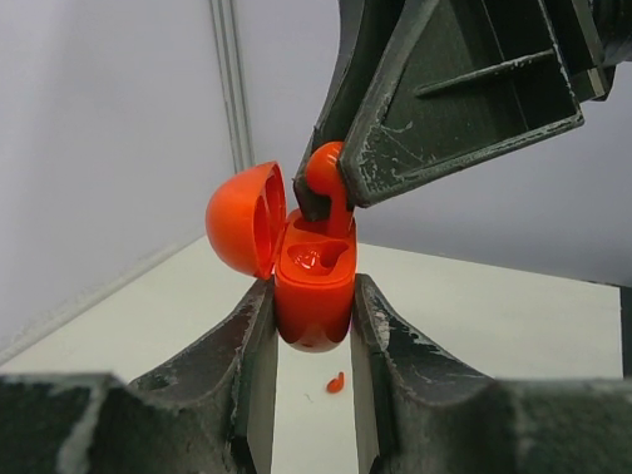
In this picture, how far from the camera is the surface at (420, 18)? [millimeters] It's 134 mm away.
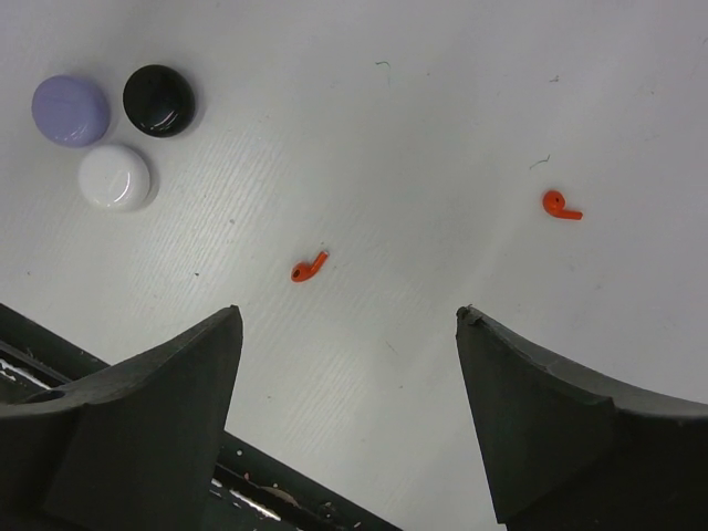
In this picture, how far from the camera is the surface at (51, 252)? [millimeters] It's 330 mm away.
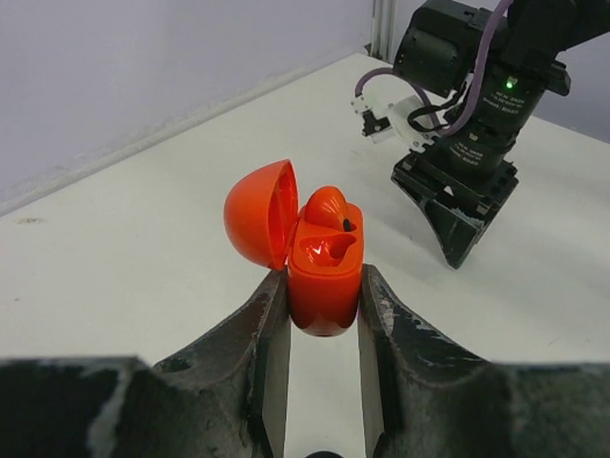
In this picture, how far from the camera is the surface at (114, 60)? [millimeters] It's 581 mm away.
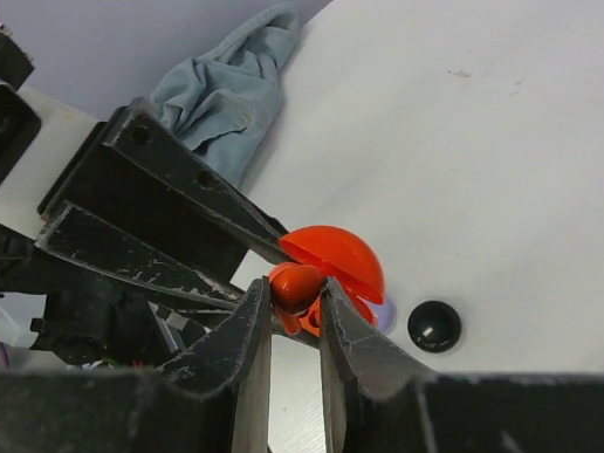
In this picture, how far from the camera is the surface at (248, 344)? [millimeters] It's 90 mm away.
